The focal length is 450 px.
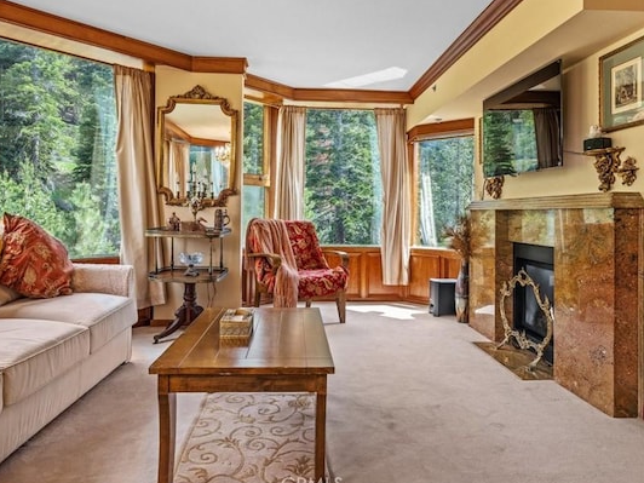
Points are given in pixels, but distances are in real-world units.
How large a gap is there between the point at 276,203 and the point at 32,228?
2800 millimetres

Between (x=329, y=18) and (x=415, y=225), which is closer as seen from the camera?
(x=329, y=18)

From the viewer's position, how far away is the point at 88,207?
3.98 meters

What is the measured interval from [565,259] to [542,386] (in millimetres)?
805

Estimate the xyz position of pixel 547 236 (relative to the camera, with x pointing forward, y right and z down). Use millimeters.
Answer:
(3250, 1601, -35)

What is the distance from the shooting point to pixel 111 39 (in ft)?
12.1

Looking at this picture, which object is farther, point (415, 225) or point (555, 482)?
point (415, 225)

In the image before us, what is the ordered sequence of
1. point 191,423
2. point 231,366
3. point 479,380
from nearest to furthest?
point 231,366 → point 191,423 → point 479,380

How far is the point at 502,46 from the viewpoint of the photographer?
3.08 m

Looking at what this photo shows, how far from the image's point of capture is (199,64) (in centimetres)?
422

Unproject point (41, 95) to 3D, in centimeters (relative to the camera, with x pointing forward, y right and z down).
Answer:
(365, -228, -119)

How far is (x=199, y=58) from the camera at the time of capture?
4.20 meters

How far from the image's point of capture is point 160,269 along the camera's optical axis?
4190 mm

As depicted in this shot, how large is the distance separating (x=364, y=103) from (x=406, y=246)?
1787mm

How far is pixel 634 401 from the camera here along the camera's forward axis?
8.03 ft

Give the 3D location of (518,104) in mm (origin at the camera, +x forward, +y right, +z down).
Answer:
(3257, 1404, -977)

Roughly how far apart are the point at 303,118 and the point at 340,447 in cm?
419

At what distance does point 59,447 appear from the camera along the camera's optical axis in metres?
2.04

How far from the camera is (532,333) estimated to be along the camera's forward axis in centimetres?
369

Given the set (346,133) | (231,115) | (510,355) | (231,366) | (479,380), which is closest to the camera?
(231,366)

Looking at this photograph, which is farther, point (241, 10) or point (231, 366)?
point (241, 10)

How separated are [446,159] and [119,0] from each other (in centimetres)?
374

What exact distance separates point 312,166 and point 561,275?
134 inches
